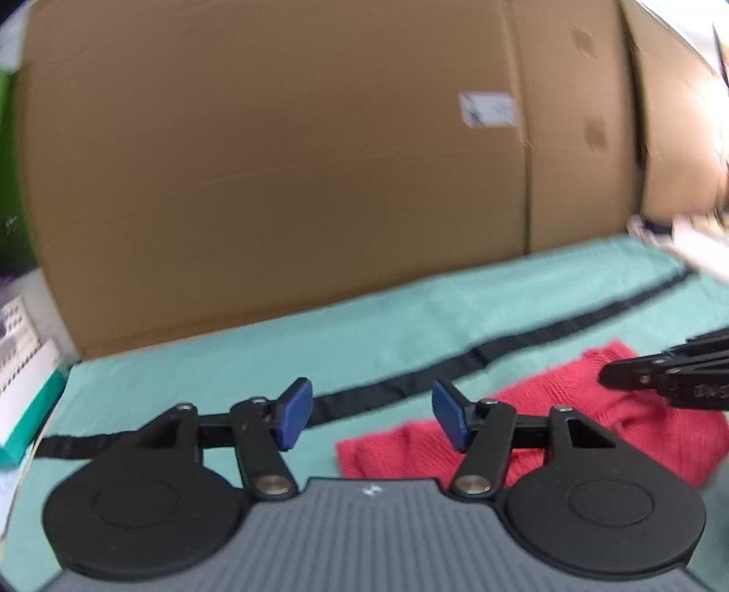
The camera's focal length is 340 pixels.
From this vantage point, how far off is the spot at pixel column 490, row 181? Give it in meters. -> 0.412 m
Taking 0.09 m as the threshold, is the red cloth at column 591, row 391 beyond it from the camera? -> Yes
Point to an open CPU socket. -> I can't answer that: there isn't an open CPU socket in the photo.
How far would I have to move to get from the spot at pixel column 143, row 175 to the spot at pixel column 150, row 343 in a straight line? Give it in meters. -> 0.214 m
